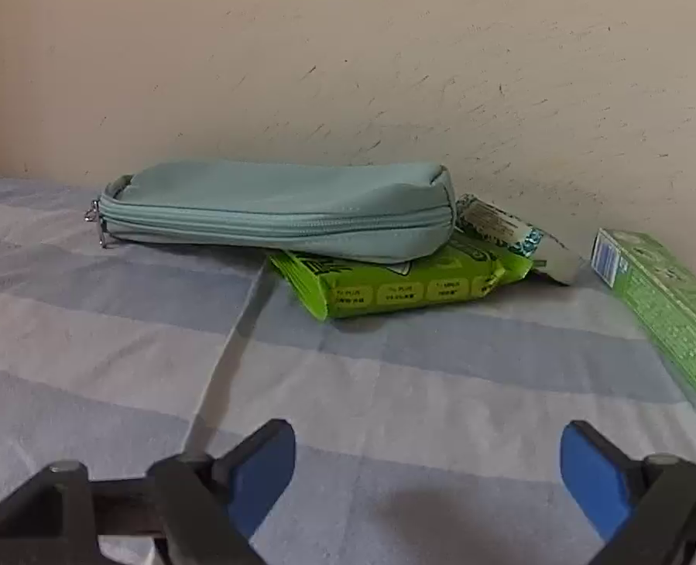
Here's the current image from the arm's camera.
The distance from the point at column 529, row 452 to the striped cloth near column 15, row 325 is 23 cm.
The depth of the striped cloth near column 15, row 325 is 24 cm.
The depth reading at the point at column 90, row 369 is 22 cm.
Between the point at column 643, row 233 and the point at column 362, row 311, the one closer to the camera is the point at column 362, row 311.
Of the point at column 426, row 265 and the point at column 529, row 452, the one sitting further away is the point at column 426, row 265.
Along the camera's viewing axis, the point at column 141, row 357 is 23 cm out.
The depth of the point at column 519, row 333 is 27 cm.
